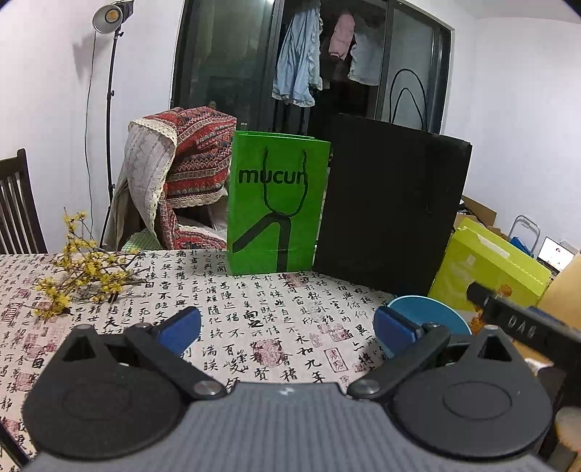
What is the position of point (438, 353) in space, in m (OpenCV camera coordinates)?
(0.055, 0.041, 0.083)

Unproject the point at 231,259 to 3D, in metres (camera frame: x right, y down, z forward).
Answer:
(-0.116, 0.036, 0.545)

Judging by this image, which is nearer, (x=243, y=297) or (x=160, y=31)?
(x=243, y=297)

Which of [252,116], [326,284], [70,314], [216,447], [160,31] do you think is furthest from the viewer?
[252,116]

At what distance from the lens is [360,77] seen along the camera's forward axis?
2.554 m

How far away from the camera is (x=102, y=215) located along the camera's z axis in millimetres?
1550

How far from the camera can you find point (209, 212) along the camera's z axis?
1180 mm

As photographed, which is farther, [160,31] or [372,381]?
[160,31]

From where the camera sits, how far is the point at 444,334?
3.53 inches

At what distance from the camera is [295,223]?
0.544 metres

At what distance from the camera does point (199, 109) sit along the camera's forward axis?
102.4cm

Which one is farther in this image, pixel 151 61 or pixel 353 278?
pixel 151 61

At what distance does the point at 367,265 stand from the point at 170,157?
29.36 inches

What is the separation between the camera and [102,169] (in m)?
1.405

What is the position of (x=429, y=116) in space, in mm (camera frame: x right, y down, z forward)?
(1406, -1249, 2241)

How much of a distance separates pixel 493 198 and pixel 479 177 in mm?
270

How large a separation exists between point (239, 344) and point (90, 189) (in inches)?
68.75

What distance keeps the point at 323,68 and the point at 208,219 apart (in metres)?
2.183

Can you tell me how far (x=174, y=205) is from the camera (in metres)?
1.020

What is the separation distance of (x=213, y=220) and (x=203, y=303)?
783mm

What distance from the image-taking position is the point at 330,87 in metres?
2.903

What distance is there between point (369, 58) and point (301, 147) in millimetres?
2820

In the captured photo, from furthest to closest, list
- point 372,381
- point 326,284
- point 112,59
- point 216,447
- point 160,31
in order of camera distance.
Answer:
point 160,31, point 112,59, point 326,284, point 372,381, point 216,447
